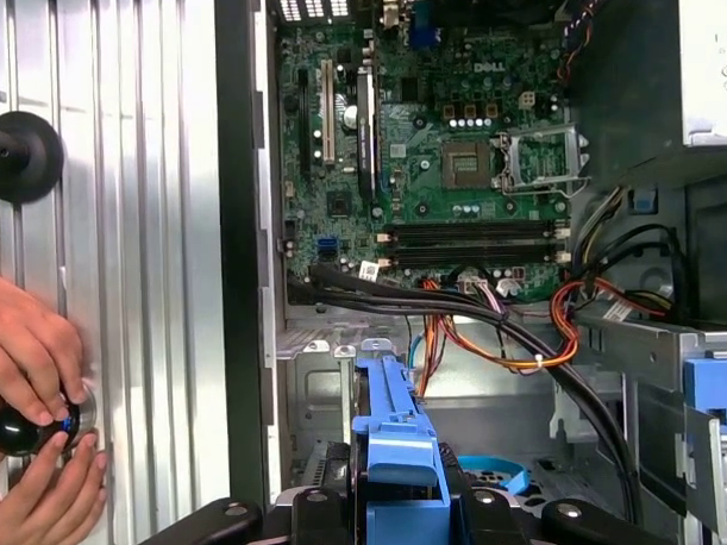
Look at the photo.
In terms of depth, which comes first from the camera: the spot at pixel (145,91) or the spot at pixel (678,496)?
The spot at pixel (678,496).
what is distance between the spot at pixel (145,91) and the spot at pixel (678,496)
50.6 cm.
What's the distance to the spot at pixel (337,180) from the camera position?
40.6 cm.
